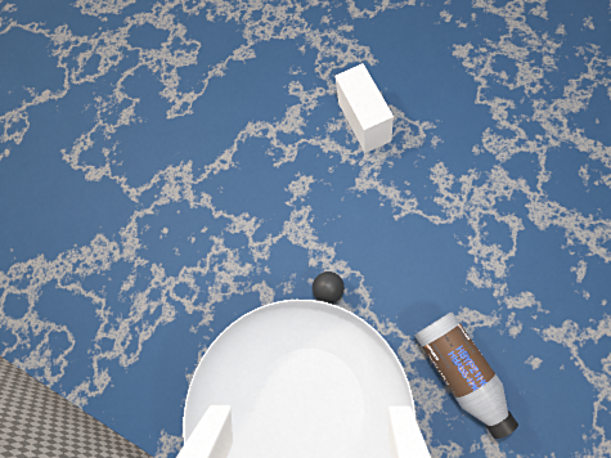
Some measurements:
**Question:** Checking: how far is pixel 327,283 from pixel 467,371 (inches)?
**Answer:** 7.0

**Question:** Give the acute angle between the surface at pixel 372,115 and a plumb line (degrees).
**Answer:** 90

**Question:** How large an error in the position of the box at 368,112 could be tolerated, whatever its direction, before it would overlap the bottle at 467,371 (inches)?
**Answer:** 9.6

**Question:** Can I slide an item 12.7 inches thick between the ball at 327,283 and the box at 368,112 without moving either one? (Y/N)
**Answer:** N

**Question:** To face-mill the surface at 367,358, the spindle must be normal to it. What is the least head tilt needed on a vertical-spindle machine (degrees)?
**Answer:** 39

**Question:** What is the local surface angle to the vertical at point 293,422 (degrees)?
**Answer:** 90

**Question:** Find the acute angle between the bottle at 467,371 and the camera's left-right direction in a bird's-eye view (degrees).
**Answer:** 60

